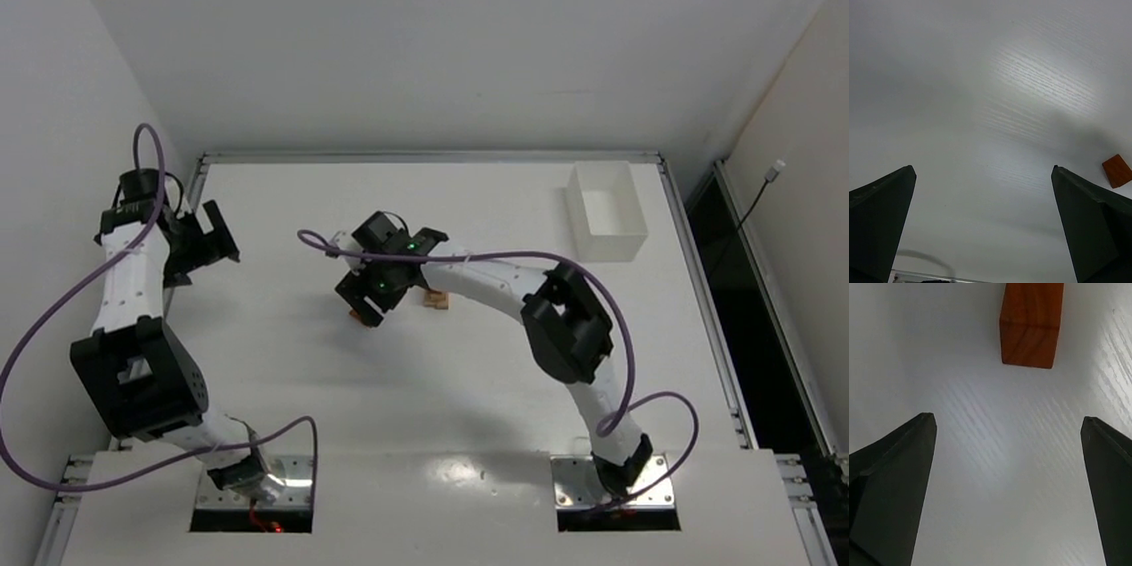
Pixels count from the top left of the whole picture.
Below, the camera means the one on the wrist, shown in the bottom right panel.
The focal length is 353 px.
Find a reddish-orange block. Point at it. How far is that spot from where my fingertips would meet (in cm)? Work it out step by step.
Where the fingertips would meet: pixel (1005, 424), depth ≈ 14.9 cm
Reddish-orange block: pixel (1032, 313), depth ≈ 17.2 cm
Forward = object depth - fingertip depth = 17.2 - 14.9 = 2.3 cm
Right of the fingertips ≈ 1.3 cm
Down from the fingertips ≈ -5.0 cm
Total distance = √(forward² + right² + down²) = √(2.3² + 1.3² + (-5.0)²) = 5.7 cm
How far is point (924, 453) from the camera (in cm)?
13.4
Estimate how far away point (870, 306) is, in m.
0.204
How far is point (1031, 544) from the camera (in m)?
0.242
